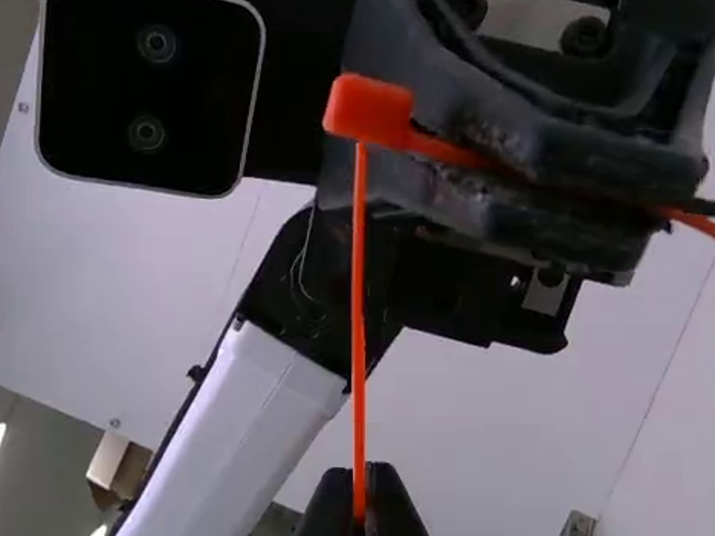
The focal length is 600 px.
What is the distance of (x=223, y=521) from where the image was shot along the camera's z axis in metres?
0.277

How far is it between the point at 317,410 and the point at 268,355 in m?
0.031

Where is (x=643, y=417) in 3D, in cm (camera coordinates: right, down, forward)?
(38.6, 20.2, 79.8)

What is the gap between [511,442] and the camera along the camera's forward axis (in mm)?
814

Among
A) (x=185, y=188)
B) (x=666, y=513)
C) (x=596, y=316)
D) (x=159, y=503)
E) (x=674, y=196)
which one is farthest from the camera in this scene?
(x=596, y=316)

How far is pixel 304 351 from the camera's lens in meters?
0.232

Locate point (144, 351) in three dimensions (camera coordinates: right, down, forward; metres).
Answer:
(-0.298, 0.118, 0.837)

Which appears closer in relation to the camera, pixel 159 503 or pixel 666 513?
pixel 159 503

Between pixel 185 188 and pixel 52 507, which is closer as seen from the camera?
pixel 185 188

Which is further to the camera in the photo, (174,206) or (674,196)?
(174,206)

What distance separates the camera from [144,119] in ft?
0.400

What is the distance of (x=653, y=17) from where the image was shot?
0.357ft

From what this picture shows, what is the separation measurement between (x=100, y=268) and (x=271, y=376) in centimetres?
67.9

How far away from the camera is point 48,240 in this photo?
2.759 ft

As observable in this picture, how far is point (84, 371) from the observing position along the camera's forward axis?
2.771ft

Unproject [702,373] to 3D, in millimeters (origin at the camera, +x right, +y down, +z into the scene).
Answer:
(414, 127, 711)

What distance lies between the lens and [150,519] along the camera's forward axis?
0.284 meters

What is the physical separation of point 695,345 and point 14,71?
2.170m

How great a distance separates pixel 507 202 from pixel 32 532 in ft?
10.989

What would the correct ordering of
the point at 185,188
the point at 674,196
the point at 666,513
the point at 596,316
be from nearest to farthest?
the point at 674,196 < the point at 185,188 < the point at 666,513 < the point at 596,316

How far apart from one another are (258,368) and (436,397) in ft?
2.000

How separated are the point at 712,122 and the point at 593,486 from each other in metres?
0.510

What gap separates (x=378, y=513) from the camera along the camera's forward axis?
0.074 metres
